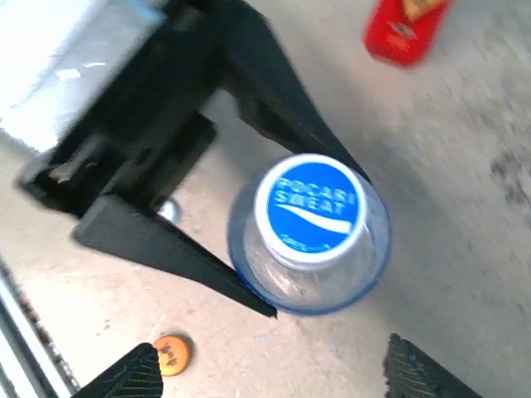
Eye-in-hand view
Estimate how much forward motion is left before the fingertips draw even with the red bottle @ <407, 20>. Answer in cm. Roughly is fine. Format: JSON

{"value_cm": 29}

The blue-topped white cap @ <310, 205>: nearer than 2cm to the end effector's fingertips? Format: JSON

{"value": false}

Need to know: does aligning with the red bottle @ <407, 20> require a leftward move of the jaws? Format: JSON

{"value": false}

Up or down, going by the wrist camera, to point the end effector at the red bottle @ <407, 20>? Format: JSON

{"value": "up"}

